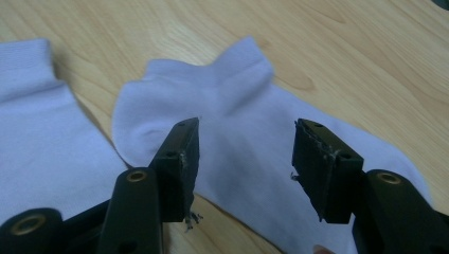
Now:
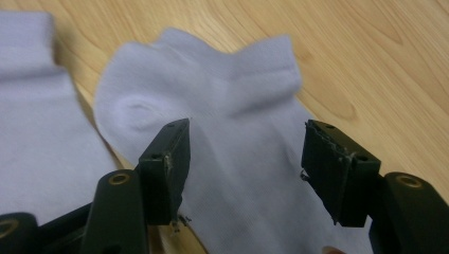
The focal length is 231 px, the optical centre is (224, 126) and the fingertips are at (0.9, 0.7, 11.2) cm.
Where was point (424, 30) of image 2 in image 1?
[361, 9]
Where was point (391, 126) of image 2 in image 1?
[344, 90]
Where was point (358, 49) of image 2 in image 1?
[308, 32]
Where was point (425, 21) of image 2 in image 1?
[360, 2]
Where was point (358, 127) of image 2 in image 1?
[316, 95]
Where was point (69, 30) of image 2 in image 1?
[63, 51]
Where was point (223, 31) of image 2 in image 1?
[192, 33]
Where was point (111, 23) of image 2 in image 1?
[97, 41]
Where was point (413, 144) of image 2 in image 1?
[365, 103]
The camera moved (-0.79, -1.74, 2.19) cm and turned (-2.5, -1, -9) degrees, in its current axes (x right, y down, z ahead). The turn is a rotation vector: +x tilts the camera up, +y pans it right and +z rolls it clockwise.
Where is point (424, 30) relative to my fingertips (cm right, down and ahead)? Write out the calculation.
In image 1: (361, 9)
Lens distortion: small
Corrected for the turn = (361, 9) rotated by (2.5, 1, 9) degrees = (388, 19)
Shift in x = 388 - 424 = -36 px
Pixels from centre = 388 - 224 = 164 px
Depth = (focal length * move right - pixels from centre * move ahead) / shift = (231 * (-0.79) - 164 * 2.19) / (-36) = (-182.49 - 359.16) / (-36) = -541.65 / (-36) = 15.0 cm
Right of the camera = (x - centre x) * depth / focal length = (424 - 224) * 15.0 / 231 = 13.0 cm
Down from the camera = (y - centre y) * depth / focal length = (30 - 126) * 15.0 / 231 = -6.2 cm
From the fingertips = (right, down, depth) - fingertips = (13.0, -6.2, 15.0) - (0.9, 0.7, 11.2) = (12.1, -6.9, 3.8) cm
Between the fingers? no
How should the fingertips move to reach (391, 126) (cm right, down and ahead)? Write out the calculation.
In image 1: (344, 90)
Lens distortion: small
Corrected for the turn = (344, 90) rotated by (2.5, 1, 9) degrees = (355, 99)
Shift in x = 355 - 391 = -36 px
Pixels from centre = 355 - 224 = 131 px
Depth = (focal length * move right - pixels from centre * move ahead) / shift = (231 * (-0.79) - 131 * 2.19) / (-36) = (-182.49 - 286.89) / (-36) = -469.38 / (-36) = 13.0 cm
Right of the camera = (x - centre x) * depth / focal length = (391 - 224) * 13.0 / 231 = 9.4 cm
Down from the camera = (y - centre y) * depth / focal length = (126 - 126) * 13.0 / 231 = 0.0 cm
From the fingertips = (right, down, depth) - fingertips = (9.4, 0.0, 13.0) - (0.9, 0.7, 11.2) = (8.5, -0.7, 1.8) cm
Between the fingers? no
